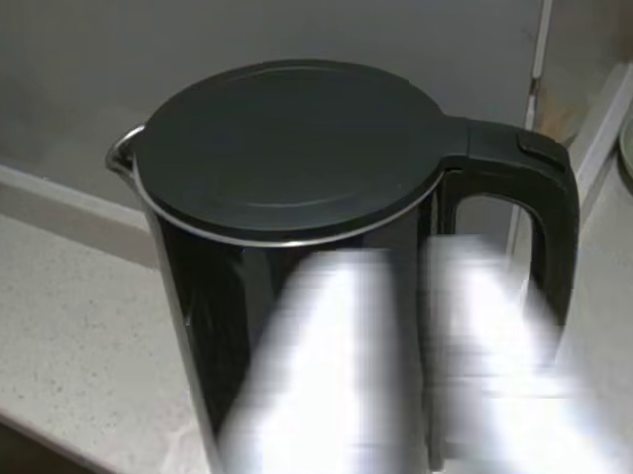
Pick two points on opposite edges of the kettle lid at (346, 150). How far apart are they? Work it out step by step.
Actual size ≈ 13.4 cm
Edges: (134, 150), (462, 150)
Apparent size = 462 - 134 = 328 px
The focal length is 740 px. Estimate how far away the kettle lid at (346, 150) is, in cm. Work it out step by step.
Distance from the camera = focal length · actual size / apparent size = 740 · 13.4 / 328 = 30.2 cm
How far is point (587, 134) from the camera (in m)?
0.569
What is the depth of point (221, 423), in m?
0.380
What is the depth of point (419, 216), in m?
0.290
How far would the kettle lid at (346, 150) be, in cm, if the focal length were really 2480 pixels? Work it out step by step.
Distance from the camera = focal length · actual size / apparent size = 2480 · 13.4 / 328 = 101.3 cm
